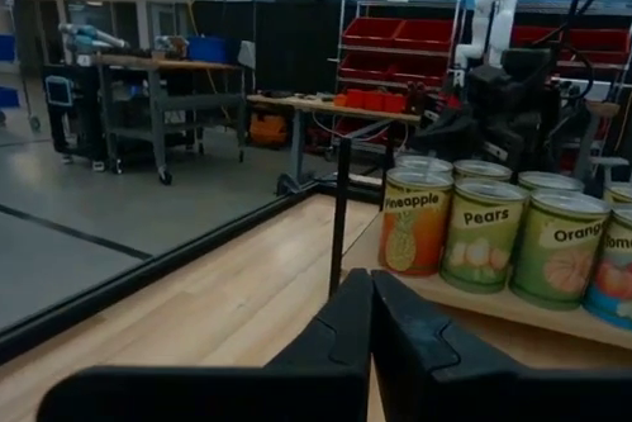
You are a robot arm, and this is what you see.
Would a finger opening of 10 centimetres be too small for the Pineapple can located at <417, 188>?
nope
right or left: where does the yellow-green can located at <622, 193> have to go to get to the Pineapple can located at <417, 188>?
left
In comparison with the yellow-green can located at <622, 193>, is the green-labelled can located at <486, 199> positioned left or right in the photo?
left
